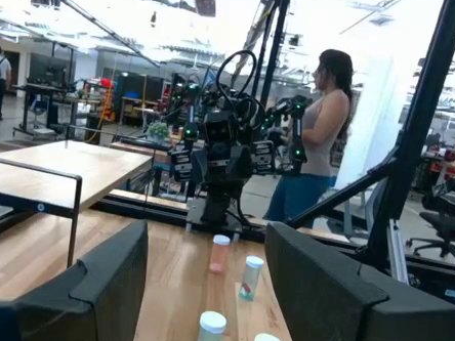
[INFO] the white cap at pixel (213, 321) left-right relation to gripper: right
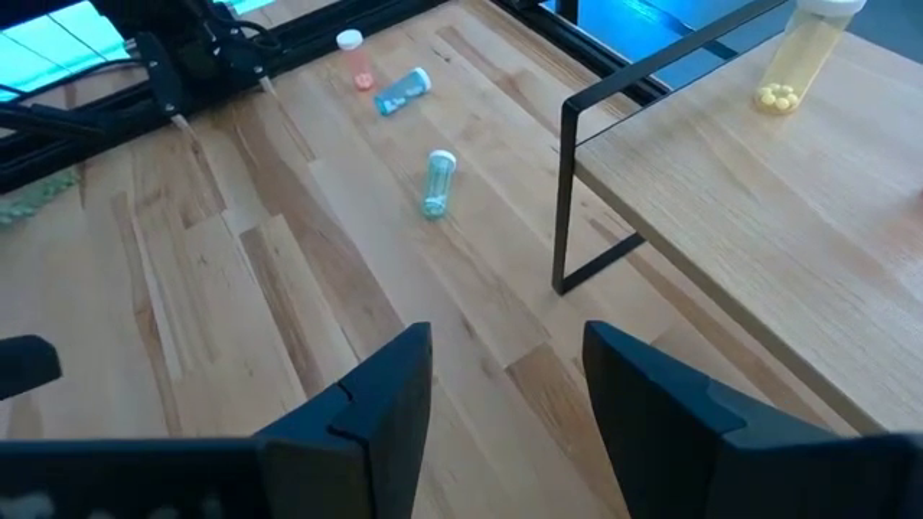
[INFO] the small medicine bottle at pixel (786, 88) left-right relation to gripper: right
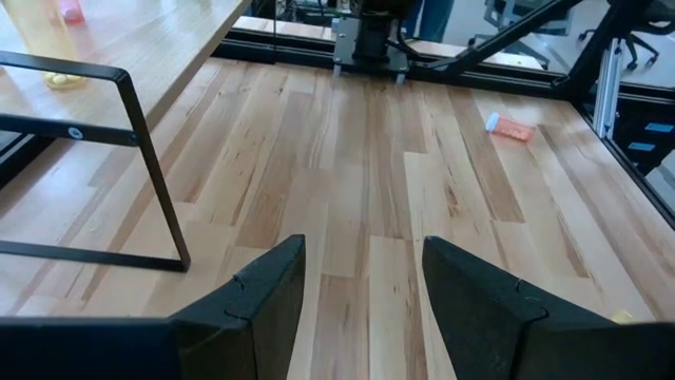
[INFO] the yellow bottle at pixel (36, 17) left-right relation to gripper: left
